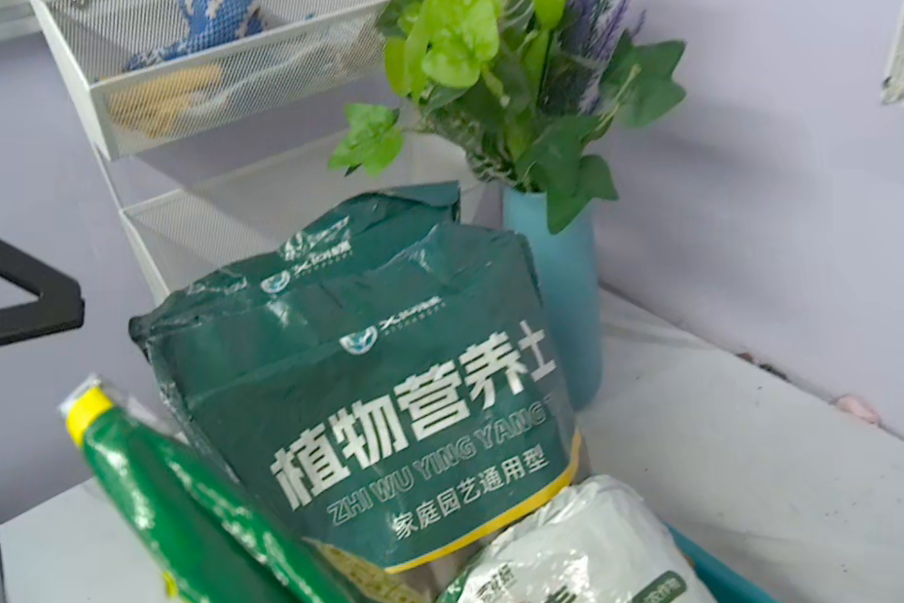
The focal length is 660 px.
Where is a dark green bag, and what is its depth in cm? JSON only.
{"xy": [353, 359], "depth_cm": 32.7}
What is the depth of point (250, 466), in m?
0.32
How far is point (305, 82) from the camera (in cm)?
54.4
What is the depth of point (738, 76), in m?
0.57
